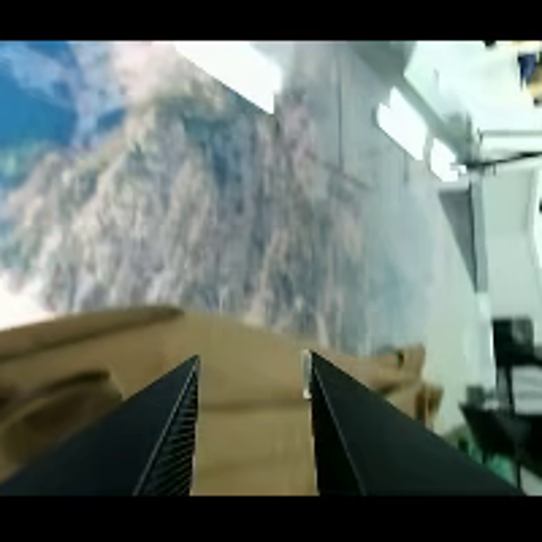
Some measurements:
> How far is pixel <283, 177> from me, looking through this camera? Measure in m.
about 0.66 meters
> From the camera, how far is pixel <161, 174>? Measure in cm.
about 49 centimeters
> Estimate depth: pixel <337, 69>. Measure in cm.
about 80 centimeters
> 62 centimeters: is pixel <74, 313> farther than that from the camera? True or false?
false
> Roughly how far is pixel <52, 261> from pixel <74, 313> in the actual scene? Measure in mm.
about 36 millimeters
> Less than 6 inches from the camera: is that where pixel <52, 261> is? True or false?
false
